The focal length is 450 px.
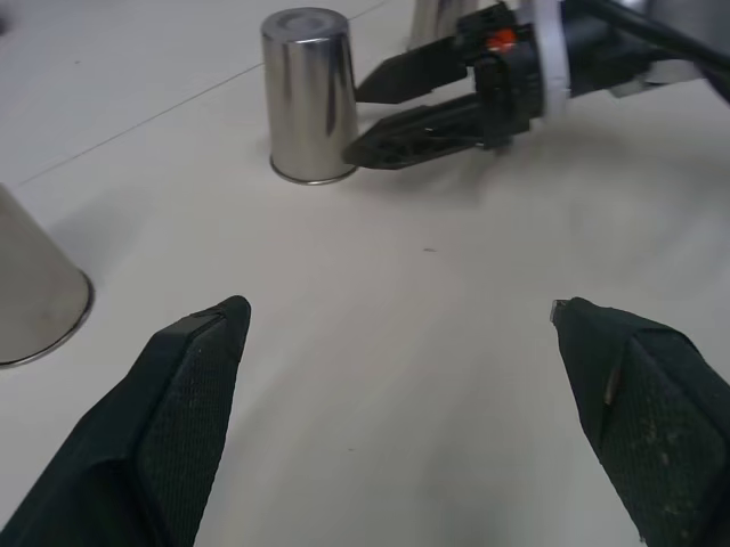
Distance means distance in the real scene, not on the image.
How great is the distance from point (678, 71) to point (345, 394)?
0.202m

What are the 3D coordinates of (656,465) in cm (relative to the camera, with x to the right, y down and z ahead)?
(4.4, 2.9, 6.7)

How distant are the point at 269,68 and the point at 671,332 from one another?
234 millimetres

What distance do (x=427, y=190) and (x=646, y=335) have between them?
20.5 centimetres

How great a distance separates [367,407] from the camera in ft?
0.576

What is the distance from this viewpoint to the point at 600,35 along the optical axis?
193 mm

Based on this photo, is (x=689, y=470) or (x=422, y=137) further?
(x=422, y=137)

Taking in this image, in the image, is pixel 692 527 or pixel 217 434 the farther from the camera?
pixel 217 434

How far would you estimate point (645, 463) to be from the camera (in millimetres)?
69

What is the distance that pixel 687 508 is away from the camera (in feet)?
0.201

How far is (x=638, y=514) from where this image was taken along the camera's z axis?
71mm

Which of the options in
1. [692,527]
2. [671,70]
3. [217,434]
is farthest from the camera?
[671,70]

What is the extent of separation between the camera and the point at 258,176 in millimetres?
283

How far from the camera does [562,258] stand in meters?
0.233

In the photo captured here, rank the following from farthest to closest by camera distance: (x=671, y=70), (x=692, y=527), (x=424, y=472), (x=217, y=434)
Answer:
1. (x=671, y=70)
2. (x=424, y=472)
3. (x=217, y=434)
4. (x=692, y=527)

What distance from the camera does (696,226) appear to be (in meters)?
0.249

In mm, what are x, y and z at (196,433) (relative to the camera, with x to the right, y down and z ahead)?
(-27, 26, 72)

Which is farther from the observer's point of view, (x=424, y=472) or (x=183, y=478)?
(x=424, y=472)

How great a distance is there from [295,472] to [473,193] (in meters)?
0.184

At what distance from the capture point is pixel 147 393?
6.4 cm

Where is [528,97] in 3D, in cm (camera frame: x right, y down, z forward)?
(7.5, -8.2, 20.6)

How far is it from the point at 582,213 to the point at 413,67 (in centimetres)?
13.5
